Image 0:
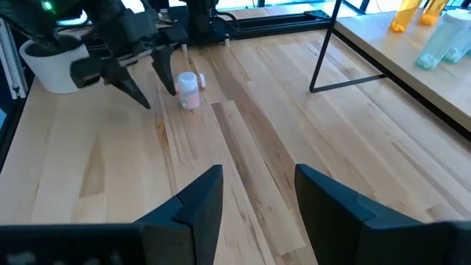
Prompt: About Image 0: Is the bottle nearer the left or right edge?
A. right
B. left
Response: A

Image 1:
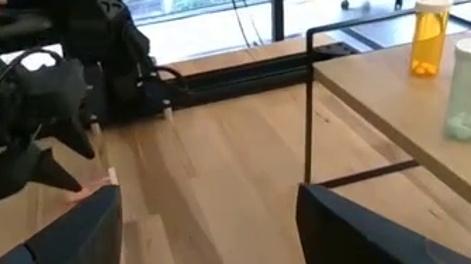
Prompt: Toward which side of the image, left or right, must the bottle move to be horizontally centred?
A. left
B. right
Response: A

